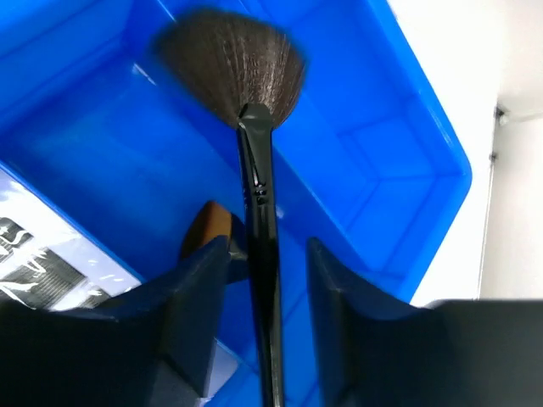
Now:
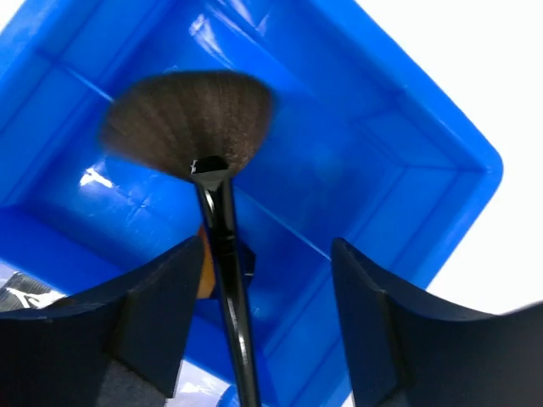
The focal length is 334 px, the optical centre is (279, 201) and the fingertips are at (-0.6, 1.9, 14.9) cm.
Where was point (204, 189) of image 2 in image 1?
[247, 135]
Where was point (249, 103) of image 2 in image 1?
[293, 68]
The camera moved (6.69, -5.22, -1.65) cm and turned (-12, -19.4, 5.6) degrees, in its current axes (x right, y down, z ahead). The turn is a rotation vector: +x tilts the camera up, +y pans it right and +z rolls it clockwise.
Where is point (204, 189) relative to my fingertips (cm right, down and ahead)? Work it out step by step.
In image 1: (247, 135)
Lens distortion: small
Corrected for the turn = (247, 135) rotated by (12, 19.4, -5.6) degrees = (353, 53)
Disparity in x = 353 - 204 = 149 px
Pixels from centre = 353 - 279 = 74 px
Depth = (focal length · move right - pixels from centre · move ahead) / disparity = (334 · 6.69 - 74 · (-1.65)) / 149 = (2234.46 - (-122.1)) / 149 = 2356.56 / 149 = 15.8 cm
Right of the camera = (x - centre x) · depth / focal length = (204 - 279) · 15.8 / 334 = -3.5 cm
Down from the camera = (y - centre y) · depth / focal length = (189 - 201) · 15.8 / 334 = -0.6 cm
Offset = (right, down, depth) - fingertips = (-3.5, -0.6, 15.8) - (-0.6, 1.9, 14.9) = (-2.9, -2.5, 0.9) cm
Between the fingers? no
